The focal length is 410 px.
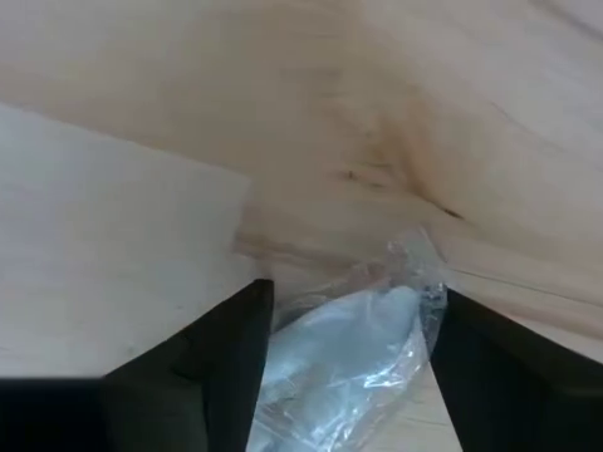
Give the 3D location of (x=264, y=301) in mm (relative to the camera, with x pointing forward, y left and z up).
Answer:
(93, 8, -17)

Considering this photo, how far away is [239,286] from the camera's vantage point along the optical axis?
0.329 ft

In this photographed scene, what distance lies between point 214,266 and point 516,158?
2.92 inches

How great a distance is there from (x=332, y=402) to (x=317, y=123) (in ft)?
0.245

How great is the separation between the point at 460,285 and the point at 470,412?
35 millimetres

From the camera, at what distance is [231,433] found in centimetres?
7.4

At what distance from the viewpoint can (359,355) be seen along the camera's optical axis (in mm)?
105

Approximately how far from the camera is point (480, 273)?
0.103 m

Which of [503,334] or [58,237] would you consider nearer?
[503,334]

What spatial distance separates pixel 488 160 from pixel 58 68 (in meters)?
0.090

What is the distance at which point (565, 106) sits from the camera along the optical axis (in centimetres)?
8.6

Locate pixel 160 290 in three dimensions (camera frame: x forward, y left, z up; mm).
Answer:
(100, 35, -16)

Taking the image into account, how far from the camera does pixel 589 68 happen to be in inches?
3.24

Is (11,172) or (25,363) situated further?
(25,363)

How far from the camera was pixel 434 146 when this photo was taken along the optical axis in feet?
0.288

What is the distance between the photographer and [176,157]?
0.086 meters

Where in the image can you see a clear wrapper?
(352, 358)
